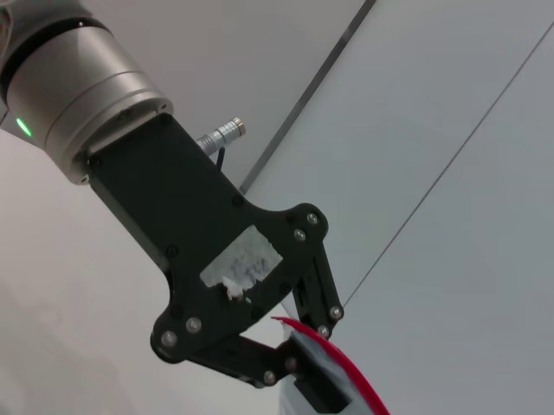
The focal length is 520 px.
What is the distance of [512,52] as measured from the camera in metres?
0.726

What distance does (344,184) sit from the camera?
883 mm

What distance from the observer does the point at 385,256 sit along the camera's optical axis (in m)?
0.771

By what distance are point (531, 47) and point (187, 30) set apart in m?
0.508

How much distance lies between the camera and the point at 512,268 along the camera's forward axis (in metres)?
0.627

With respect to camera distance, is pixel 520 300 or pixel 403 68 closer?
pixel 520 300

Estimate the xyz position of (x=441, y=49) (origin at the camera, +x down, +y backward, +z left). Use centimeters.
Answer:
(-24.9, -82.5, -24.8)

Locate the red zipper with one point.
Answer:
[350, 375]

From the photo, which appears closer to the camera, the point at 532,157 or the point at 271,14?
the point at 532,157

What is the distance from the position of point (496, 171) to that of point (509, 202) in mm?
49

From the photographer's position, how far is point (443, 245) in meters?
0.705

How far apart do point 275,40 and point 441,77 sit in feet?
0.984

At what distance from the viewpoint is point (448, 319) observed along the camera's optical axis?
66.5 centimetres

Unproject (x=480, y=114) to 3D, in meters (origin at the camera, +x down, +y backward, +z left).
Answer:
(-0.130, -0.730, -0.274)

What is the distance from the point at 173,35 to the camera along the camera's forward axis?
837mm

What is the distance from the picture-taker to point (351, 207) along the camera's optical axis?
85.4 centimetres

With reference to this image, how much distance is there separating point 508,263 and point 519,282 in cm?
2.7
